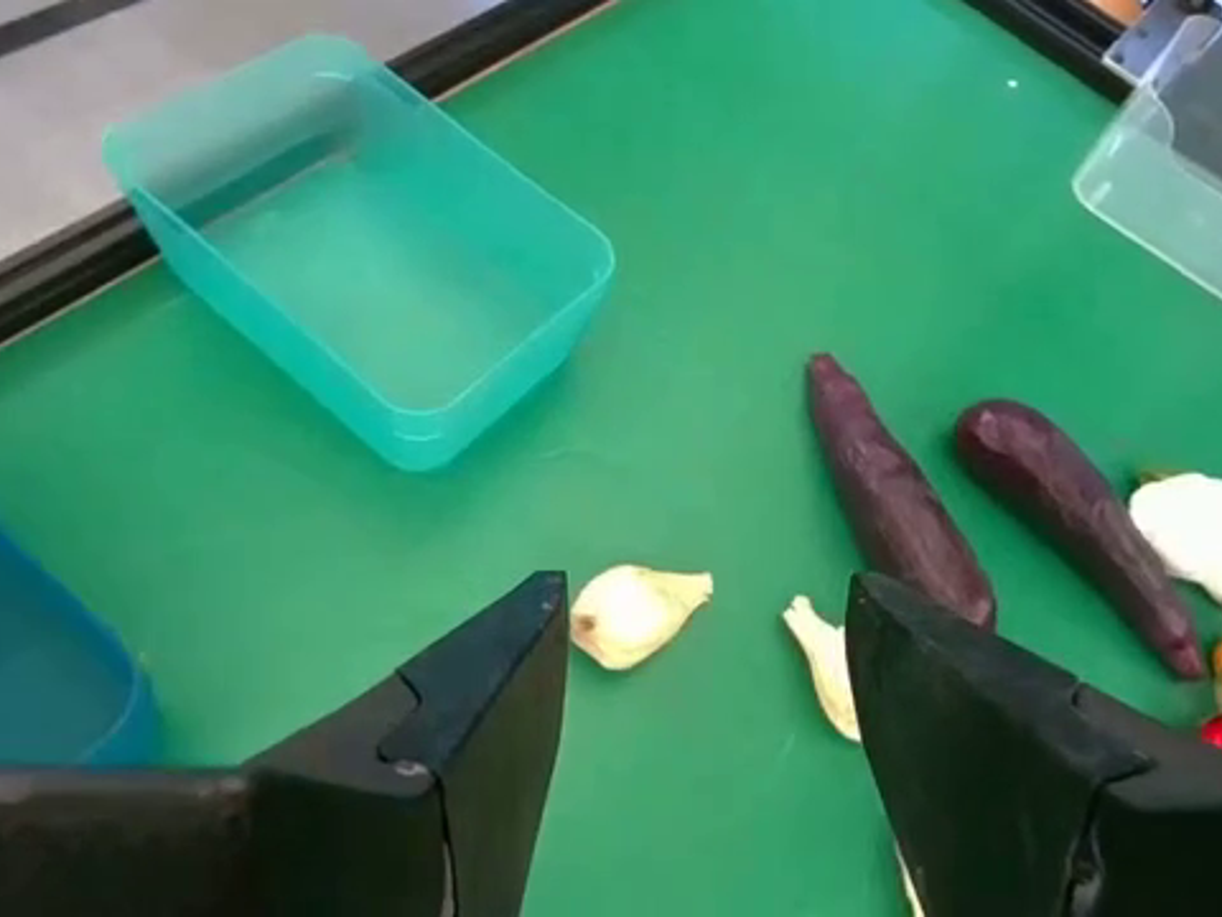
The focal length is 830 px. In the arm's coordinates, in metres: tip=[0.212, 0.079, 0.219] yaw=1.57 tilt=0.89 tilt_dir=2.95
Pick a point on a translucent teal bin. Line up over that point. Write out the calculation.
Translucent teal bin: at (362, 243)
Spot straight below the gripper: (506, 812)
Gap right in the picture ≈ -0.088 m
Gap up in the picture ≈ 0.252 m
Picture right, in the arm's axes = (cos(yaw), sin(yaw)) = (cos(1.57), sin(1.57)) = (0.001, 1.000)
Picture up, in the arm's axes = (-sin(yaw), cos(yaw)) = (-1.000, 0.001)
Move = gap right × picture right + gap up × picture up = -0.088 × (0.001, 1.000) + 0.252 × (-1.000, 0.001) = (-0.252, -0.088) m
Target = tip + move = (0.212, 0.079) + (-0.252, -0.088) = (-0.040, -0.009) m
Length of the move = √((-0.252)² + (-0.088)²) = 0.267 m
Already lined up (within 0.02 m)? 0.267 ≥ 0.02, so no
